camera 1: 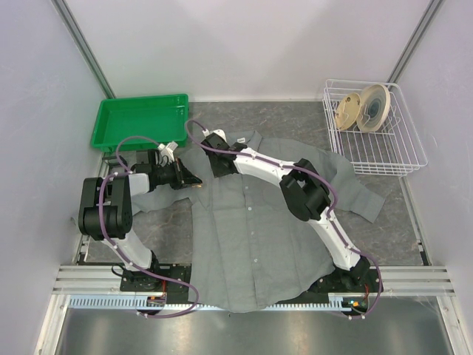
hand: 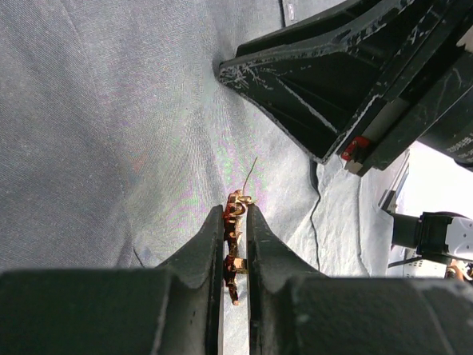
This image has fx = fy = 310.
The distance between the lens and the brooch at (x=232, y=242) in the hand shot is 0.122 m.
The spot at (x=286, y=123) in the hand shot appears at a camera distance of 0.174 m.
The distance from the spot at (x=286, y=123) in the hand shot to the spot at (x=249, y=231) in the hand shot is 0.077 m.
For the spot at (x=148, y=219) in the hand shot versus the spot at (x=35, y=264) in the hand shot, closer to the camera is the spot at (x=35, y=264) in the hand shot.
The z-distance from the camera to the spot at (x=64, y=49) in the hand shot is 0.116 m.
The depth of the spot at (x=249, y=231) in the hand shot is 0.119 m.
